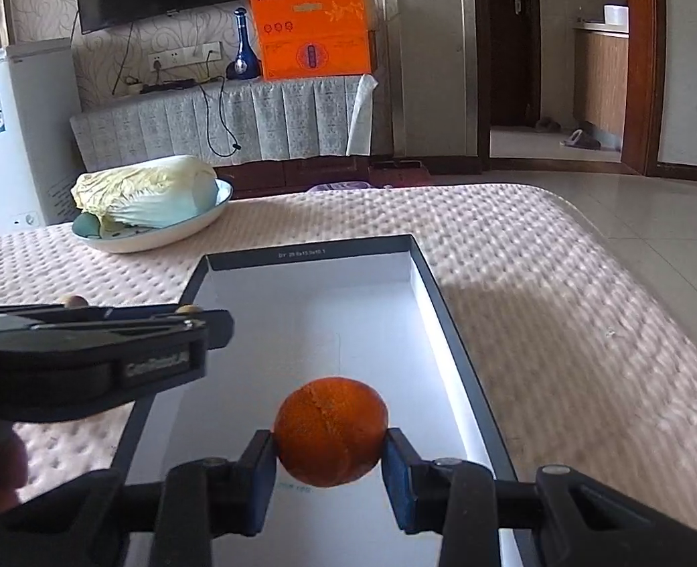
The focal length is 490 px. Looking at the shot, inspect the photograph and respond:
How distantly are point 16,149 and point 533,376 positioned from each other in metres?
1.97

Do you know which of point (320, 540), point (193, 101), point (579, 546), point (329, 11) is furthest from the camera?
point (193, 101)

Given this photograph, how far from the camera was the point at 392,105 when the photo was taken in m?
2.10

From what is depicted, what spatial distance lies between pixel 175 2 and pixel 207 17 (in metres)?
0.17

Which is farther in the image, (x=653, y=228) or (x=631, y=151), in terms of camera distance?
(x=631, y=151)

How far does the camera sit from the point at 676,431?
23.1 centimetres

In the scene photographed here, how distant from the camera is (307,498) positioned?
8.78 inches

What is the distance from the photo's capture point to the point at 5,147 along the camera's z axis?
1543 millimetres

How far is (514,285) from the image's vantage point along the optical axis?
40.0 cm

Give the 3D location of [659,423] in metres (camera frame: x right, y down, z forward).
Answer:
(0.183, 0.078, 0.241)

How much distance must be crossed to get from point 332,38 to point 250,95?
0.36 m

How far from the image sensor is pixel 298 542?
7.90 inches

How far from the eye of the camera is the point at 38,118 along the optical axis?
1631mm

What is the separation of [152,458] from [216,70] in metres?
2.16

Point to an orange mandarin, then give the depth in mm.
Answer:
[331,431], 128 mm

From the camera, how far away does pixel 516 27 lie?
2.99m

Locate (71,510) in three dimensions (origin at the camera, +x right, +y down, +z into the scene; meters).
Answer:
(-0.047, 0.038, 0.069)

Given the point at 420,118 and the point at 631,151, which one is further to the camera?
the point at 631,151
